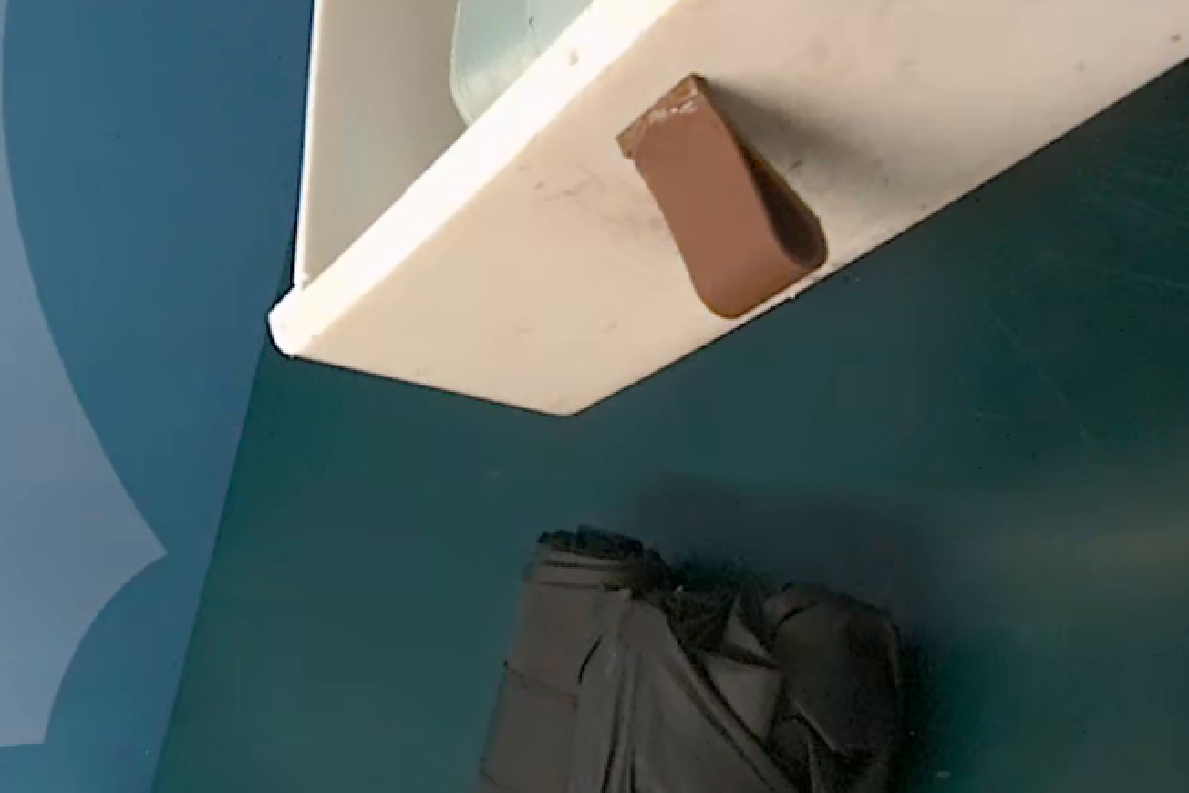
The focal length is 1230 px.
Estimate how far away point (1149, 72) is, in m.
0.20
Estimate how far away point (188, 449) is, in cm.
83.5
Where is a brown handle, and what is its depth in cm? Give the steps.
Pixel: (744, 230)
Edges: (655, 104), (781, 292)
Size in pixels = √((781 - 655)² + (292 - 104)²) = 226 px
Physical size ≈ 3.7 cm
Distance from the camera = focal length × physical size / size in pixels = 1230 × 3.7 / 226 = 20.1 cm
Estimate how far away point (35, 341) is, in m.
0.79
